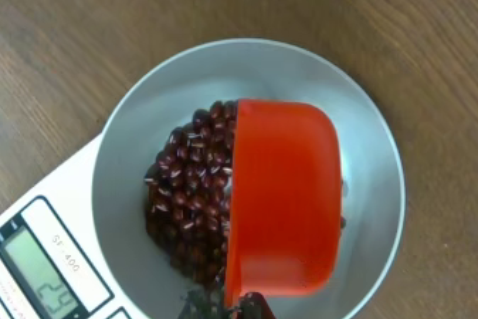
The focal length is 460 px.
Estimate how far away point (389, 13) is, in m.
0.268
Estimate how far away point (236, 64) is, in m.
0.195
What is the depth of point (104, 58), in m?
0.277
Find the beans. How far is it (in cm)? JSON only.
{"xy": [189, 196], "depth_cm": 21.2}
